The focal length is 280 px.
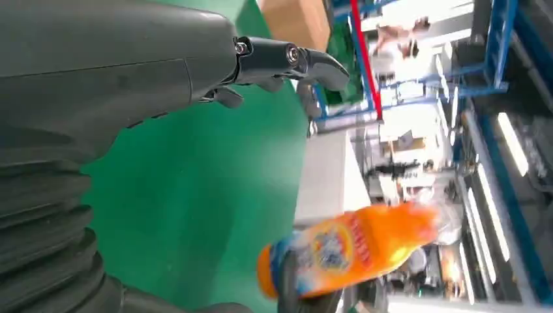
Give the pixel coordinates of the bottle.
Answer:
[351,248]

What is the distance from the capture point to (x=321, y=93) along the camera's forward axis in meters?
3.040

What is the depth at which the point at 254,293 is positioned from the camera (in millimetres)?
559
